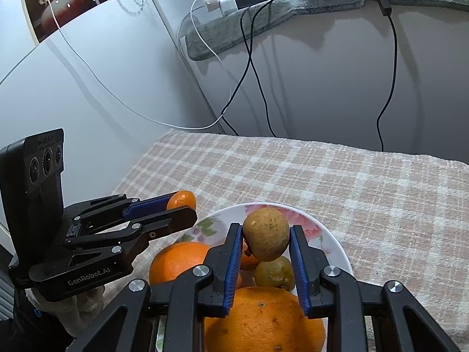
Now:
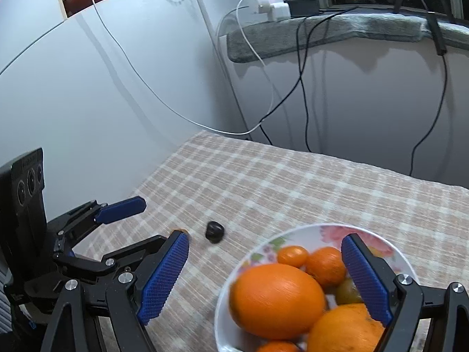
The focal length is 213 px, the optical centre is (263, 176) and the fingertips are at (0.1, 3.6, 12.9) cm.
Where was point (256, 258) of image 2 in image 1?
[187, 240]
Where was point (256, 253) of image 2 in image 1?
[186, 235]
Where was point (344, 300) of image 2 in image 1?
[260, 282]
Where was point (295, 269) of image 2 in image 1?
[205, 248]
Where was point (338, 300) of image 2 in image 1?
[256, 282]
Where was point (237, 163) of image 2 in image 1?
[193, 155]
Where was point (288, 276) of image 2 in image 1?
[195, 254]
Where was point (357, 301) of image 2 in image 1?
[270, 284]
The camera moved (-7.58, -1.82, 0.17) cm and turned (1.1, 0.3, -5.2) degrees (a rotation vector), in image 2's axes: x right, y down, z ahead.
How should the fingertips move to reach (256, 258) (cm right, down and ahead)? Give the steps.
In image 1: (187, 240)
Lens distortion: too large to triangulate
Depth ≈ 19.3 cm
Right of the camera ≈ -0.6 cm
Down from the camera ≈ 7.9 cm
From the fingertips = (right, down, depth) - fingertips = (-0.6, 7.9, 19.3) - (0.1, 3.6, 12.9) = (-0.7, 4.3, 6.4) cm
Between the fingers? no
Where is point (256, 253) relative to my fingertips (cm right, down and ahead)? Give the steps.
In image 1: (186, 235)
Lens distortion: too large to triangulate
Depth ≈ 19.5 cm
Right of the camera ≈ -0.6 cm
Down from the camera ≈ 7.3 cm
From the fingertips = (right, down, depth) - fingertips = (-0.6, 7.3, 19.5) - (0.1, 3.6, 12.9) = (-0.7, 3.7, 6.6) cm
Between the fingers? no
